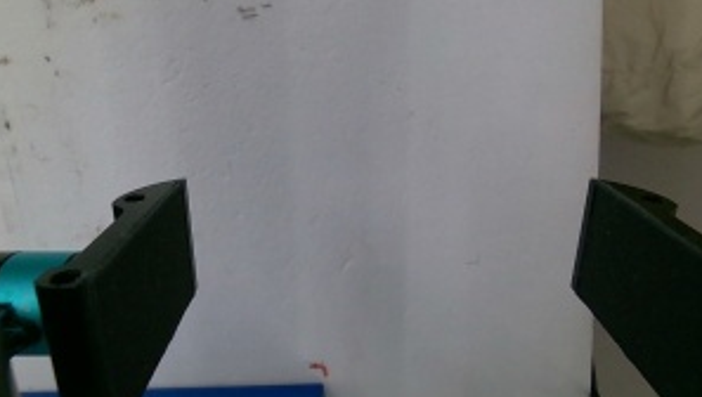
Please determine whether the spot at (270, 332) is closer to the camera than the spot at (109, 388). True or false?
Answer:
False
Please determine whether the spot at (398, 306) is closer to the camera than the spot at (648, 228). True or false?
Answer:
False
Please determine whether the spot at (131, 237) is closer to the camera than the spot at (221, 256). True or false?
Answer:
True
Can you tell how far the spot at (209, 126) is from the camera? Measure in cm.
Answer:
I'd say 25.3 centimeters.
